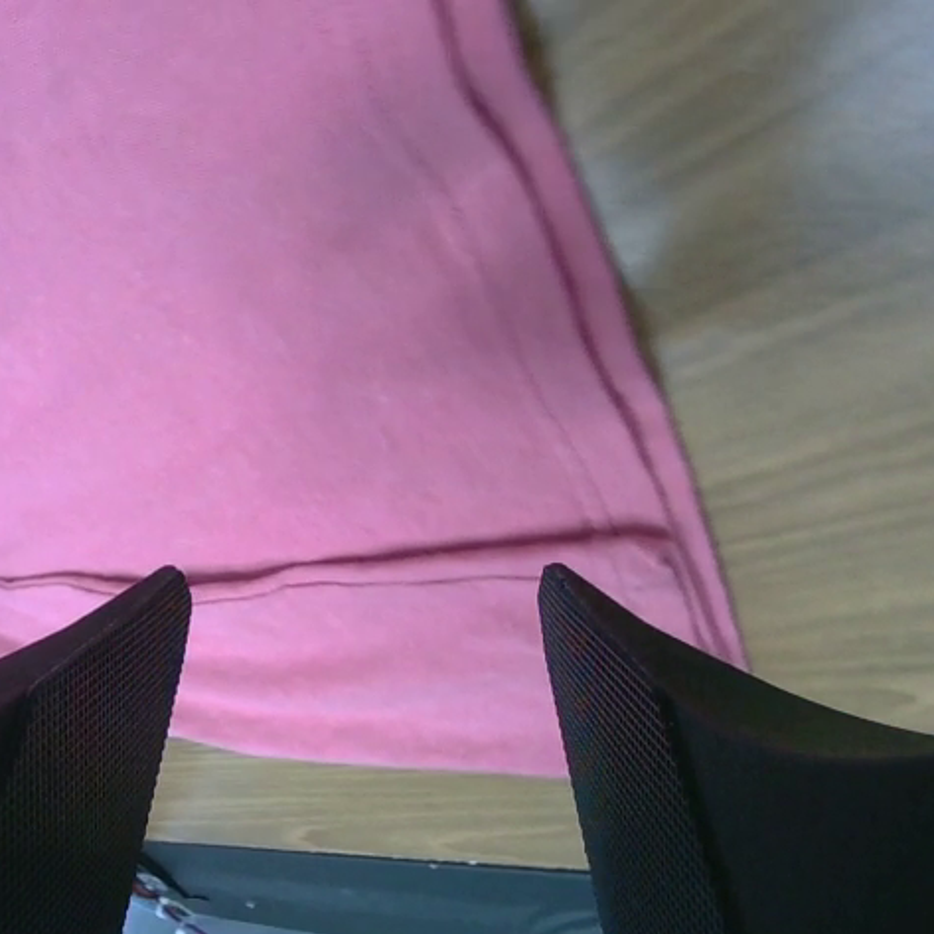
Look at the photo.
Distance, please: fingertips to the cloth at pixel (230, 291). 88 mm.
